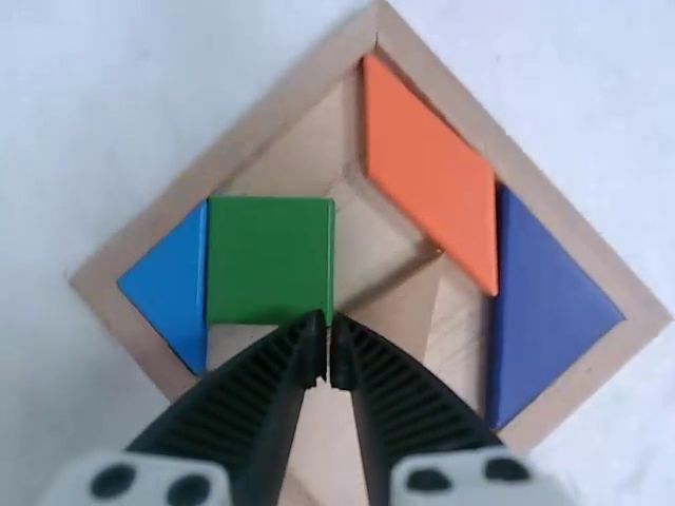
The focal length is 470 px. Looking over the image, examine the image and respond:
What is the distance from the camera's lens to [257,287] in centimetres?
13.6

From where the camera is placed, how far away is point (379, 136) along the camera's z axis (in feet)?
0.447

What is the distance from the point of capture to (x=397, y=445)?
83mm

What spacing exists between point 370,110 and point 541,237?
0.202ft

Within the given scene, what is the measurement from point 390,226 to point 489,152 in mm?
36

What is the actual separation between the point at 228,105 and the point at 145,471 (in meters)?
0.102

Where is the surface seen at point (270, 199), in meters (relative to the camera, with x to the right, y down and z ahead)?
(-0.022, -0.015, 0.135)

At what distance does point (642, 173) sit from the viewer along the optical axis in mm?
137

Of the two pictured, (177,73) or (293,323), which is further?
(177,73)

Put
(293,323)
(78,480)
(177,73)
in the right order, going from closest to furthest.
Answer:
(78,480) → (293,323) → (177,73)

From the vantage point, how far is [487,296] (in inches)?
5.55

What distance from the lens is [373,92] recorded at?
13.6 centimetres

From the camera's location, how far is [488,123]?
5.45 inches

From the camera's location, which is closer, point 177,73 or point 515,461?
point 515,461

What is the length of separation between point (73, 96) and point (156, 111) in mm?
25

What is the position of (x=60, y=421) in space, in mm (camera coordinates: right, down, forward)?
(-87, 51, 144)

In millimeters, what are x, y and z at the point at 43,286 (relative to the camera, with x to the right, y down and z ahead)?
(-90, 10, 141)

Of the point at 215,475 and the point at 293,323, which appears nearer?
the point at 215,475

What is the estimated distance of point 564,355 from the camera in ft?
0.457

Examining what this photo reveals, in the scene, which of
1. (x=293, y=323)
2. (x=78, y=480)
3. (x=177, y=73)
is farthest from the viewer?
(x=177, y=73)

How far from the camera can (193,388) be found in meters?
0.096

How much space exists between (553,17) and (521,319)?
0.087 metres

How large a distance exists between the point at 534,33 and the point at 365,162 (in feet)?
0.197
